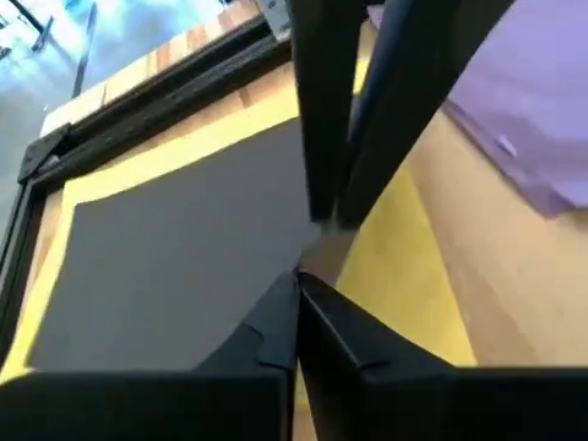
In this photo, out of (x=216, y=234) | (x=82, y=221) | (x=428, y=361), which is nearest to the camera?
(x=428, y=361)

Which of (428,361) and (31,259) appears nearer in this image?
(428,361)

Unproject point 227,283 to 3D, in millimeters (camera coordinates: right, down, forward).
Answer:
(-41, 38, 238)

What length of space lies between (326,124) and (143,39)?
116.49 inches

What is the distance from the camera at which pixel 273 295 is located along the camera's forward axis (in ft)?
0.292

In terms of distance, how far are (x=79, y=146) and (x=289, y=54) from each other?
0.798ft

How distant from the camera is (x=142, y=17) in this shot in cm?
282.6

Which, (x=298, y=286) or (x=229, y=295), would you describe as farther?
(x=229, y=295)

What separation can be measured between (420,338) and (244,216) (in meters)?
0.134

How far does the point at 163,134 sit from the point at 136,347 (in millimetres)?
207

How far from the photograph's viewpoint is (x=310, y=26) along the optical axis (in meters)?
0.065

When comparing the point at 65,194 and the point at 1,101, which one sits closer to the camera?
the point at 65,194

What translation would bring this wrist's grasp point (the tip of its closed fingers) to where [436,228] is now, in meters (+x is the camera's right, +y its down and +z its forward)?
(0.071, -0.016, 0.101)

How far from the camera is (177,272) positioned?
0.259 m

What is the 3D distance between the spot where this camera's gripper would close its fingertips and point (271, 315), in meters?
0.033

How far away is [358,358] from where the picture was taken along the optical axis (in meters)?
0.063

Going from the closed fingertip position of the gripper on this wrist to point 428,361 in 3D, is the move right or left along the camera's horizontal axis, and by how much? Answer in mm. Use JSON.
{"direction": "right", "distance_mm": 19}

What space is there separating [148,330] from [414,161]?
0.191 m

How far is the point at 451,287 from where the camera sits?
0.625 feet

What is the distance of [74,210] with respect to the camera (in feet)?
1.154

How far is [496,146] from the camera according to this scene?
8.71 inches

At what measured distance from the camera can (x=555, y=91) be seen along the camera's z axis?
22.4 centimetres

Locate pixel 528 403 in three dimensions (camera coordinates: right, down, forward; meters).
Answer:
(0.021, 0.017, 0.038)

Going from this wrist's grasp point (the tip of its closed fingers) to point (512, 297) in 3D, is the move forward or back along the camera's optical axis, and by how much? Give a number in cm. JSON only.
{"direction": "forward", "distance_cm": 6.9}

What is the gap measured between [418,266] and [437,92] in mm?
144

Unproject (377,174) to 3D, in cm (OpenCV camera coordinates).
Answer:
(1.6, -0.9, 7.8)

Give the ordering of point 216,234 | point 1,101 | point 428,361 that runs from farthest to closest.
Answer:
point 1,101, point 216,234, point 428,361
